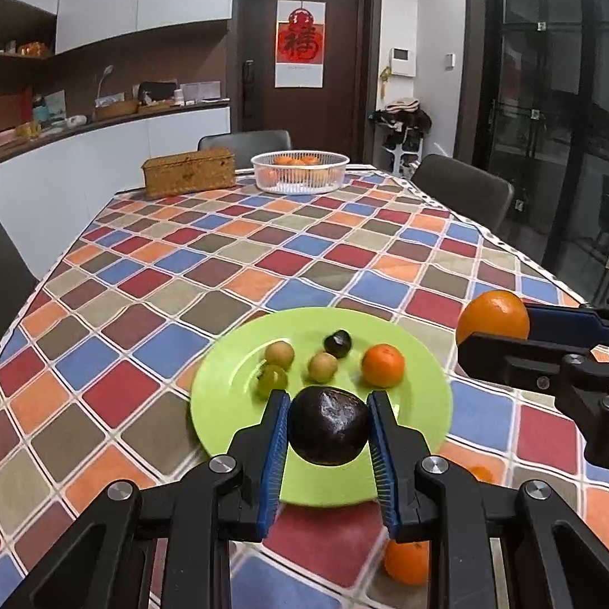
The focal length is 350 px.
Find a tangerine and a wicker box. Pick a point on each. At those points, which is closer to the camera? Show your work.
Tangerine: at (383, 365), depth: about 29.1 cm
Wicker box: at (189, 172), depth: about 81.2 cm
Depths: 29.1 < 81.2
Closer: tangerine
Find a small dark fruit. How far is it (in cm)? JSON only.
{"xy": [338, 344], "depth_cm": 32.6}
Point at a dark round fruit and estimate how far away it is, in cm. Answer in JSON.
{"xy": [329, 425], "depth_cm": 10.3}
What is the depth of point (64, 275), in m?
0.475
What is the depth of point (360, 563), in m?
0.180
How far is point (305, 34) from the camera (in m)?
1.780
